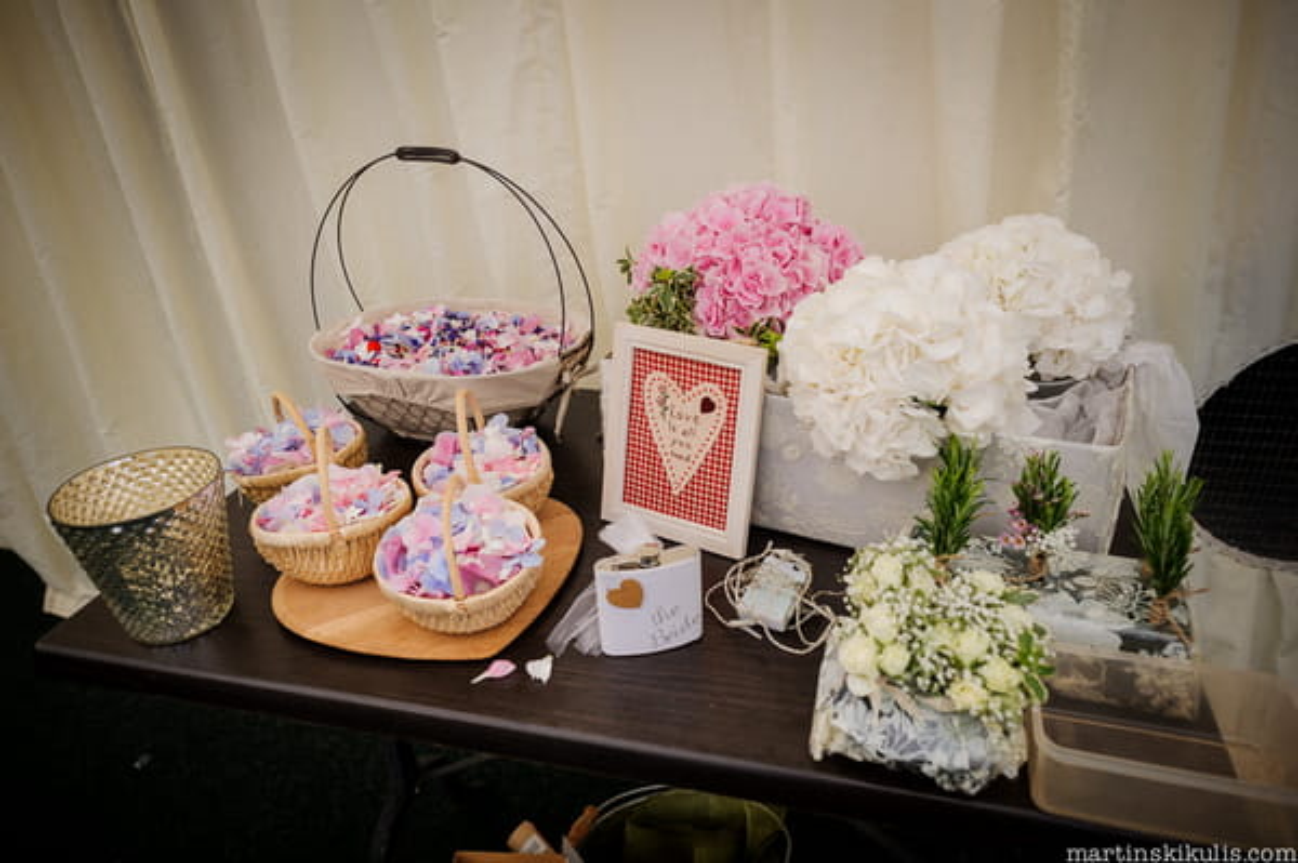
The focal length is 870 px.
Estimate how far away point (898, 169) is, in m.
1.118
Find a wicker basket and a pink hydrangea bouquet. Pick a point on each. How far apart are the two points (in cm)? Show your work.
Wicker basket: at (438, 390), depth ~ 99.5 cm
Pink hydrangea bouquet: at (736, 264), depth ~ 87.9 cm
Offset in the image plane ~ 35.1 cm
Depth offset = 99.5 - 87.9 = 11.6 cm
Total distance = sqrt(offset in the image plane**2 + depth offset**2) = sqrt(35.1**2 + 11.6**2) = 37.0 cm
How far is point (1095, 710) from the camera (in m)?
0.650
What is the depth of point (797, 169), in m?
1.129
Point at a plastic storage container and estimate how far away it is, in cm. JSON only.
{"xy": [1171, 749], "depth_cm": 63.1}
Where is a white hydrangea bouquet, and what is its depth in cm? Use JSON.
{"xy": [948, 340], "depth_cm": 71.3}
